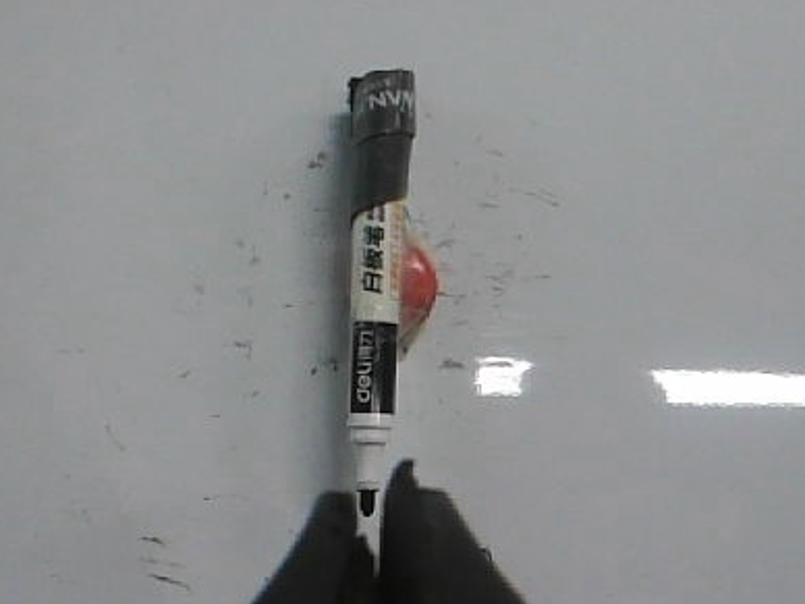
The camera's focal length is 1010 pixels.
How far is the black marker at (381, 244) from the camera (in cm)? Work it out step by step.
Actual size ≈ 13.3 cm
Edge pixels: (381, 71), (381, 486)
Size in pixels = 486 - 71 = 415 px
Distance from the camera = focal length · actual size / size in pixels = 1010 · 13.3 / 415 = 32.4 cm
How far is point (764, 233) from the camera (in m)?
0.341
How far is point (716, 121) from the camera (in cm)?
34.5
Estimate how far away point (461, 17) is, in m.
0.351
